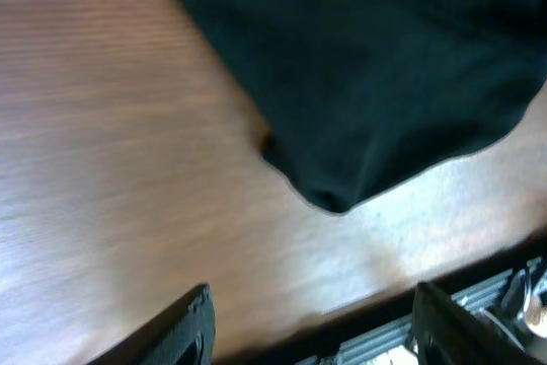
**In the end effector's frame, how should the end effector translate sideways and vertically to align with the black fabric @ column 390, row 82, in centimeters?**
right by 3.8 and up by 4.4

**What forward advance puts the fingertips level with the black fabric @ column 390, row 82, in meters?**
0.102

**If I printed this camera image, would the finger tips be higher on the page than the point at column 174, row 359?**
yes

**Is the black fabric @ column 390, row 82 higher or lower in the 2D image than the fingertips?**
higher

